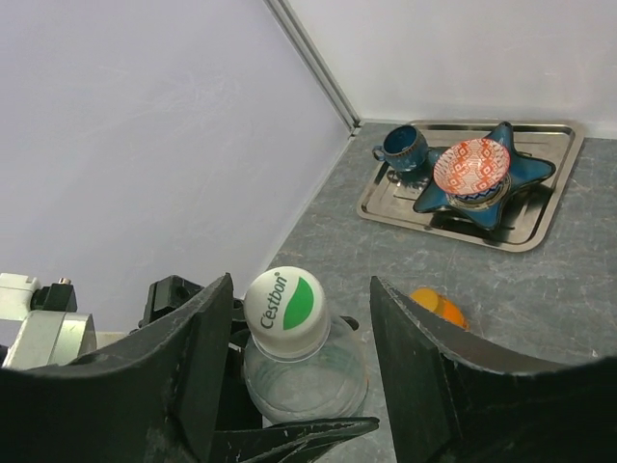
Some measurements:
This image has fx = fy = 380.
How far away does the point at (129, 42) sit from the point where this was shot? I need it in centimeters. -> 62.5
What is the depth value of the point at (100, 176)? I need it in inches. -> 25.4
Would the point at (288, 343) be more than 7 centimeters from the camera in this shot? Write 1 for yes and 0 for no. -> 1
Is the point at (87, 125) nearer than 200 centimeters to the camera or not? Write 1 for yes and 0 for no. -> 1
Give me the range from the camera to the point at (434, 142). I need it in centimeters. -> 77.2
